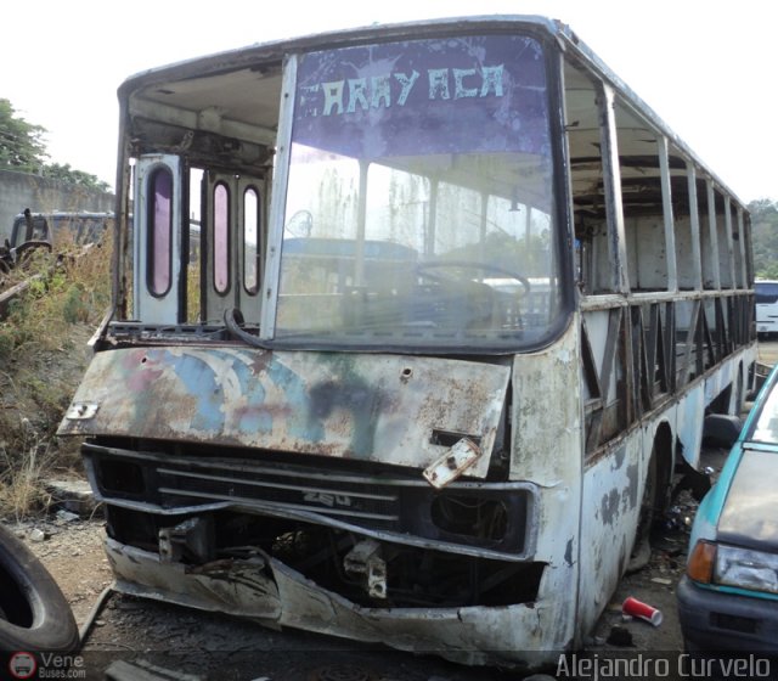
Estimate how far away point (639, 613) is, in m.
3.73
